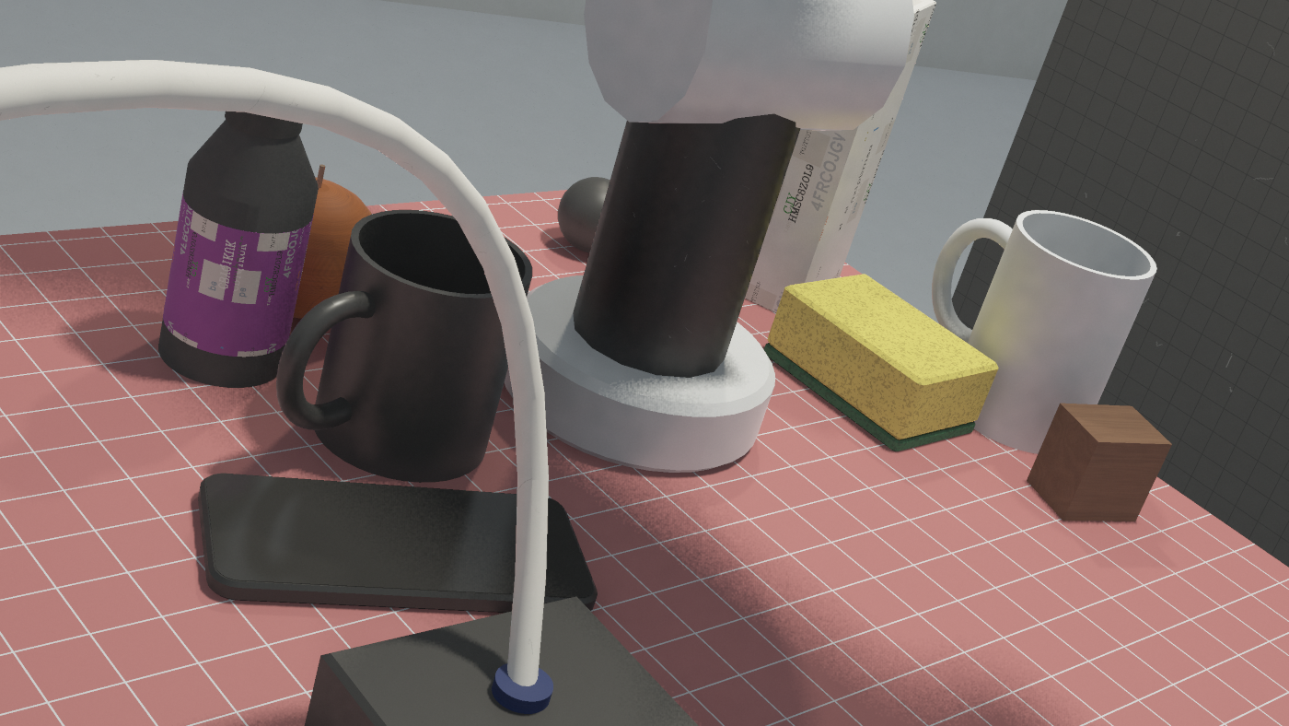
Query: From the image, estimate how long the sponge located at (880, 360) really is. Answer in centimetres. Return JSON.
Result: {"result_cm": 11.2}
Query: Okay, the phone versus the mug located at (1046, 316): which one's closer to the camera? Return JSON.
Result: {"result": "phone"}
